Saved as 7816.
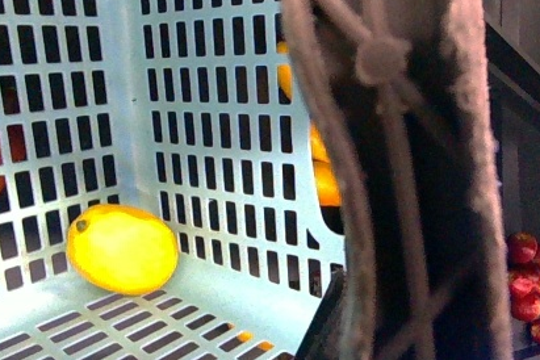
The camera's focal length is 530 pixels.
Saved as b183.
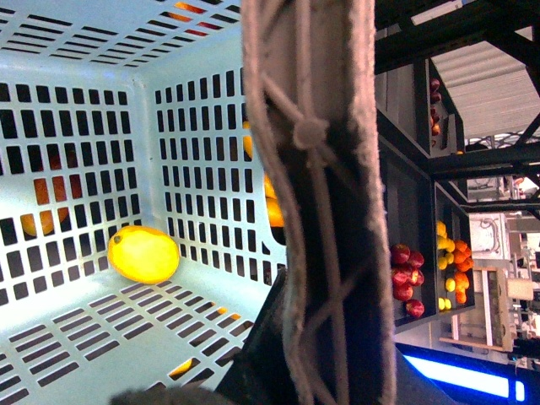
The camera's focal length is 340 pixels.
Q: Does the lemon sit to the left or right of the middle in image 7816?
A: Left.
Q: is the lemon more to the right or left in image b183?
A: Left.
